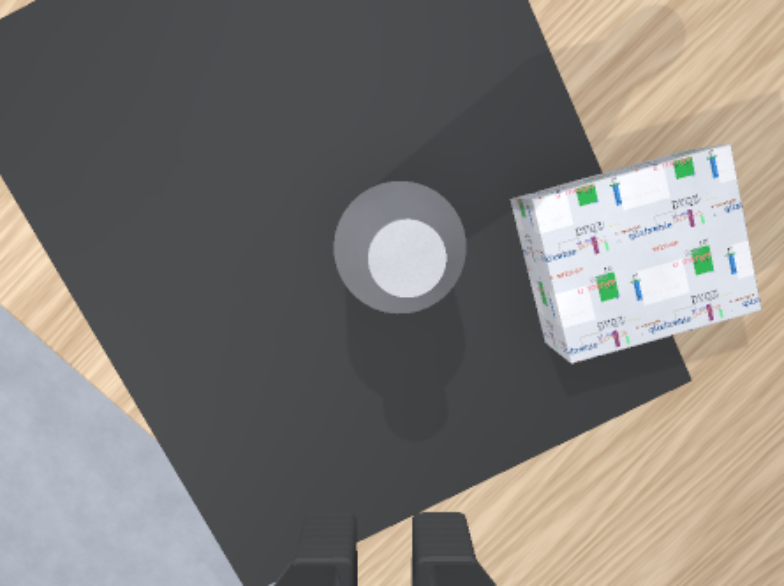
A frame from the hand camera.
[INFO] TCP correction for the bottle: right: 0.3 inches, up: 1.6 inches
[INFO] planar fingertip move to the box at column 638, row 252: right: 5.7 inches, up: 1.1 inches
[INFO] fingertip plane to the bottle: 5.8 inches
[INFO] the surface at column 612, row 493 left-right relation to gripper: right
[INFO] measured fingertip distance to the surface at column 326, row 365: 13.0 inches
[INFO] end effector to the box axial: 10.6 inches
